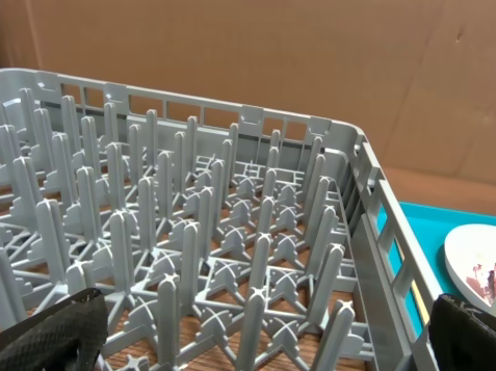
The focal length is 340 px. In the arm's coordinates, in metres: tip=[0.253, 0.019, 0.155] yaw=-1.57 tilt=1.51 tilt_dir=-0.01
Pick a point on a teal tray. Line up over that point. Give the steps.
Teal tray: at (432, 219)
Going straight down, the gripper lands: below the image
Error right in the image: about 0.250 m
Error up in the image: about 0.316 m
Image right, in the arm's axes = (cos(yaw), sin(yaw)) = (cos(-1.57), sin(-1.57)) = (0.001, -1.000)
Image up, in the arm's axes = (-sin(yaw), cos(yaw)) = (1.000, 0.001)
Move = error right * image right + error up * image up = 0.250 * (0.001, -1.000) + 0.316 * (1.000, 0.001) = (0.316, -0.250) m
Target = tip + move = (0.253, 0.019) + (0.316, -0.250) = (0.569, -0.231) m
Distance to move = sqrt(0.316^2 + (-0.250)^2) = 0.403 m
Lined up already (within 0.02 m)? 0.403 >= 0.02, so no
